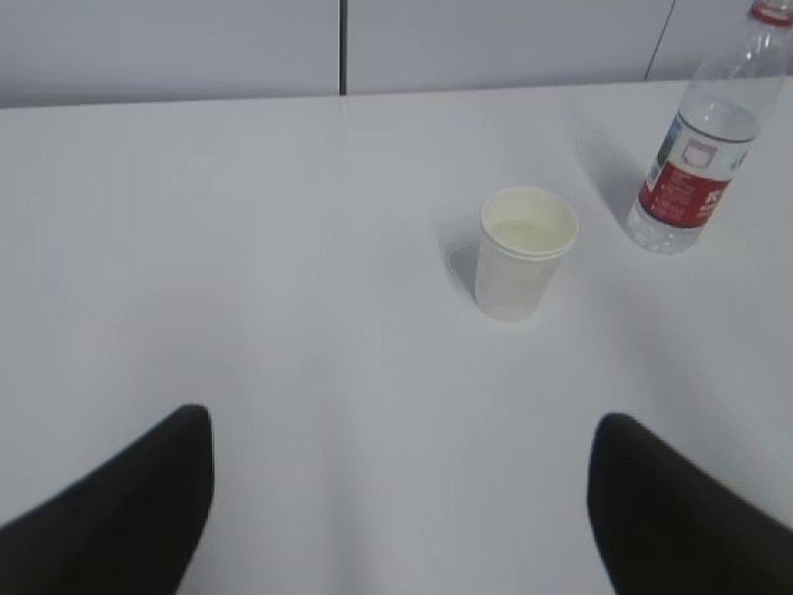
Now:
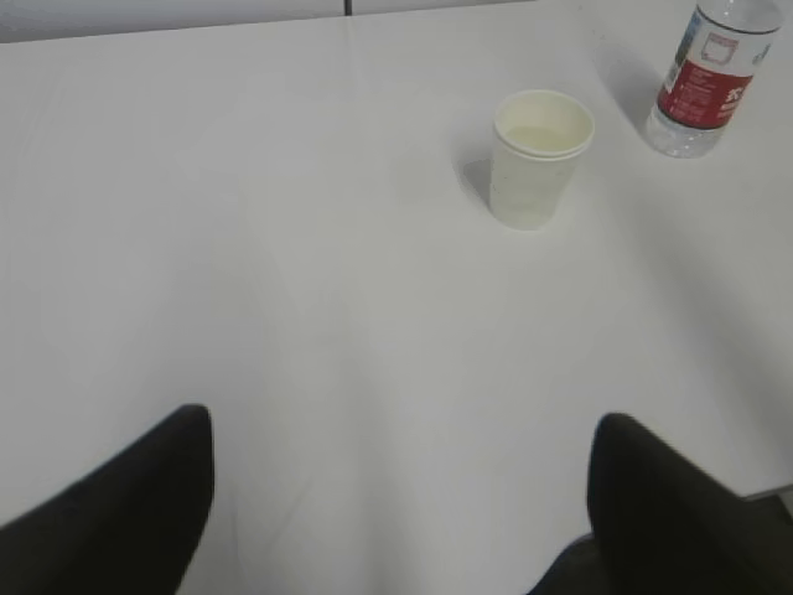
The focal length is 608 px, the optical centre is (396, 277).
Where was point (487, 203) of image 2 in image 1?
[472, 292]
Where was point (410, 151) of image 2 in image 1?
[397, 236]
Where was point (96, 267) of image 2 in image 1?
[71, 346]
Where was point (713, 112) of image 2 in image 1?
[692, 212]
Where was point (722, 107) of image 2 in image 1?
[702, 208]
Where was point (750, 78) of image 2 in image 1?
[728, 182]
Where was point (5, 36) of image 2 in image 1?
[1, 102]
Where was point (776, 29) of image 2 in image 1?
[753, 138]
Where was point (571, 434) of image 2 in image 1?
[553, 545]
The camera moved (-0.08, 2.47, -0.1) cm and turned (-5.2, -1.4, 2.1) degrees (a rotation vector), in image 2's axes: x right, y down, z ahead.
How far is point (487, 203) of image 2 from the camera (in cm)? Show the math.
Same point in image 1: (472, 292)
Lens distortion: small
Corrected for the turn = (472, 292) rotated by (5.2, 1.4, -2.1) degrees = (487, 234)
Parallax in y = 234 − 203 = 31 px
Pixels from centre = 234 − 277 = -43 px
Depth = (focal length × move down − pixels from centre × move ahead) ÷ parallax = (608 × 2.47 − (-43) × (-0.1)) ÷ 31 = (1501.76 − 4.3) ÷ 31 = 1497.46 ÷ 31 = 48.3 cm
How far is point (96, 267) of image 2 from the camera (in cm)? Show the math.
Same point in image 1: (71, 346)
Lens distortion: small
Corrected for the turn = (71, 346) rotated by (5.2, 1.4, -2.1) degrees = (94, 301)
Parallax in y = 301 − 267 = 34 px
Pixels from centre = 301 − 277 = 24 px
Depth = (focal length × move down − pixels from centre × move ahead) ÷ parallax = (608 × 2.47 − 24 × (-0.1)) ÷ 34 = (1501.76 − (-2.4)) ÷ 34 = 1504.16 ÷ 34 = 44.2 cm
